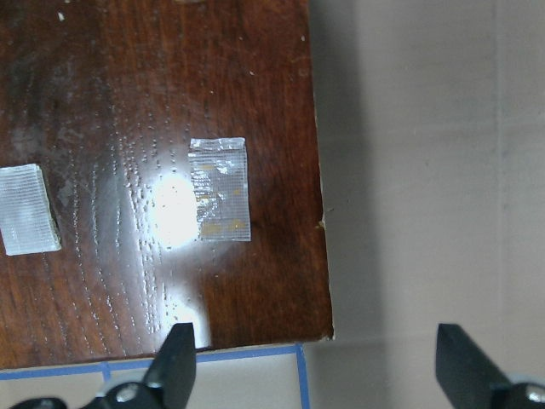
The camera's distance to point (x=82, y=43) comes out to 21.5 centimetres.
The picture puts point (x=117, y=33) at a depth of 21.4 centimetres.
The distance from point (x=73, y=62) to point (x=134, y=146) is 5.6 centimetres.
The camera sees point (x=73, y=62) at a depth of 21.7 centimetres.
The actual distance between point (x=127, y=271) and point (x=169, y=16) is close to 14.7 centimetres.
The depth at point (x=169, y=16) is 21.2 centimetres.
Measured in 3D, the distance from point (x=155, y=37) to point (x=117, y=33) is 2.1 centimetres.
